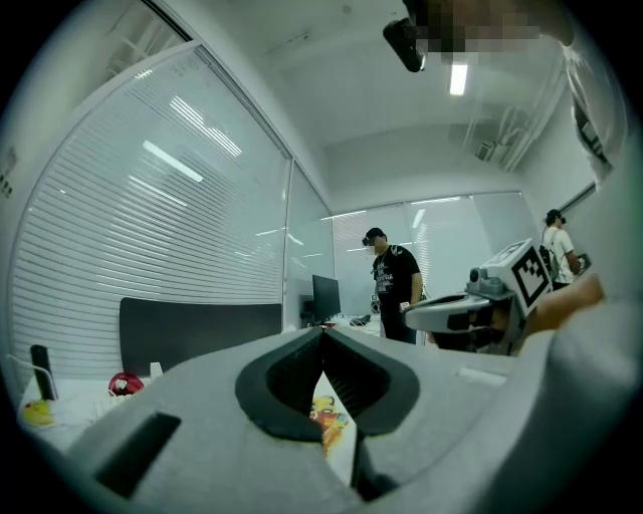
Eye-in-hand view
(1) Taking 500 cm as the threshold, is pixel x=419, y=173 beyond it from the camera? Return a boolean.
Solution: false
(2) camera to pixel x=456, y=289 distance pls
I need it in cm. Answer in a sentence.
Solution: The image puts pixel x=456, y=289 at a depth of 169 cm.
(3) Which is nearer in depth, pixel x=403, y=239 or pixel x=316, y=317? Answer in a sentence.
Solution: Of pixel x=403, y=239 and pixel x=316, y=317, the camera is closer to pixel x=316, y=317.
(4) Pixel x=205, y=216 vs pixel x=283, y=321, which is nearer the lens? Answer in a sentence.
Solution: From the camera's viewpoint, the closer of pixel x=205, y=216 and pixel x=283, y=321 is pixel x=205, y=216.
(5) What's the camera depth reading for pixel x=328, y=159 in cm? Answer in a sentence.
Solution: The distance from the camera to pixel x=328, y=159 comes out to 282 cm.
